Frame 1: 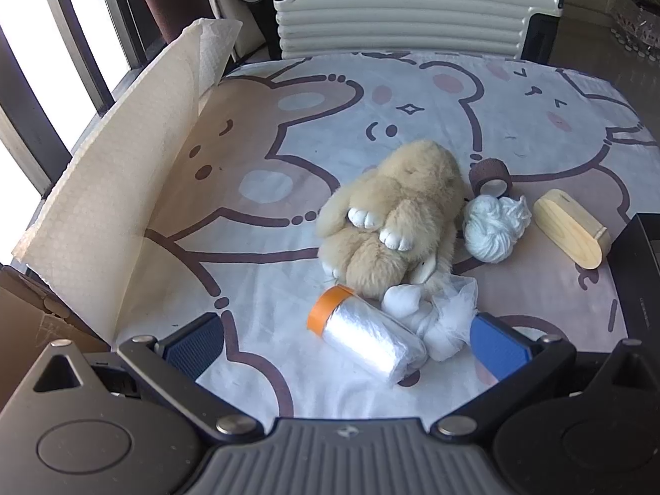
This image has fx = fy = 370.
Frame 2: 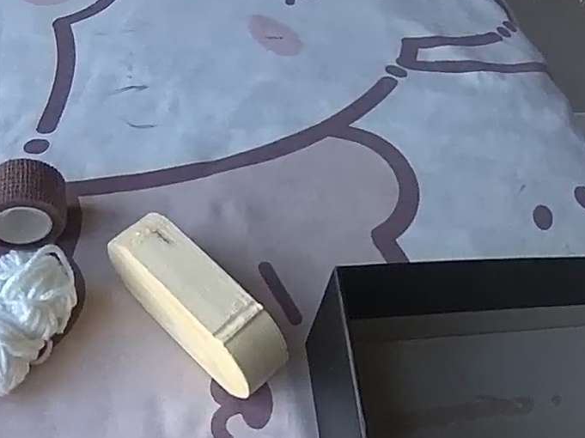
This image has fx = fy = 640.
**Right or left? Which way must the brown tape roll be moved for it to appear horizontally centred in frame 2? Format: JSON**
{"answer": "right"}

